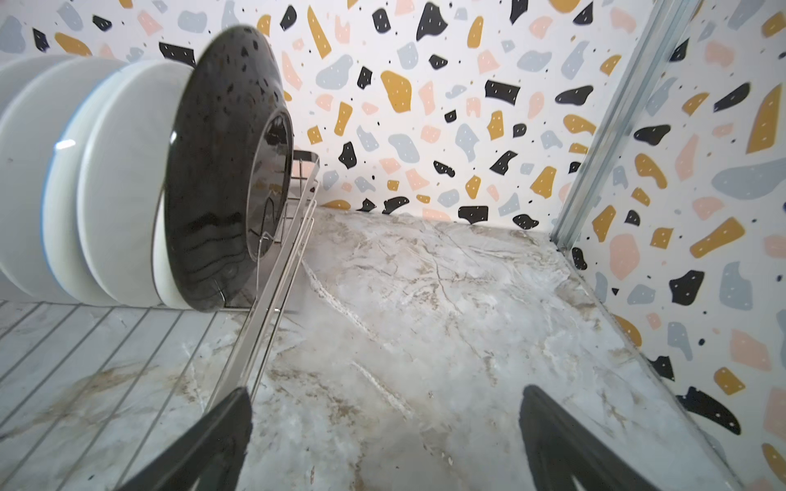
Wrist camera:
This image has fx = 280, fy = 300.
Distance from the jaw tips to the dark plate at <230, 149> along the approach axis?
Around 4.9 inches forward.

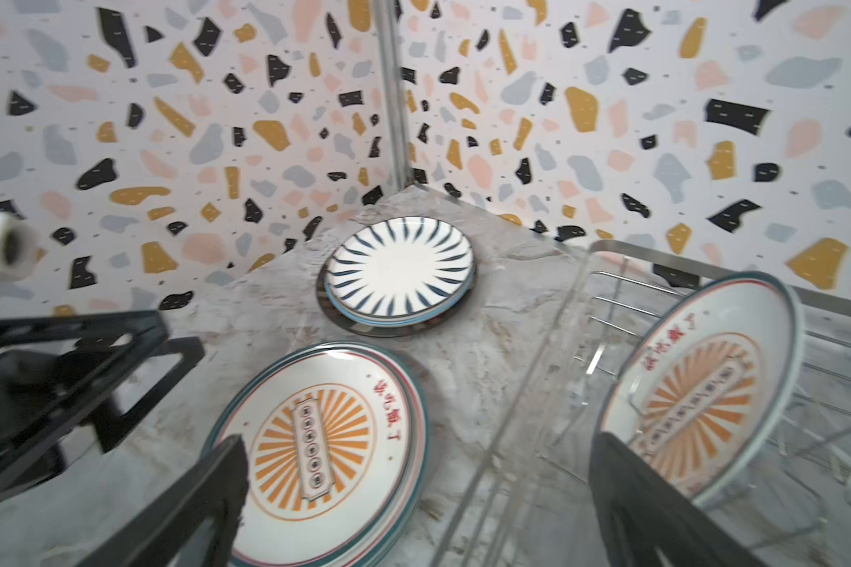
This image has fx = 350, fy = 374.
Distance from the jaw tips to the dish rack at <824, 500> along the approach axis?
Around 3.8 inches forward.

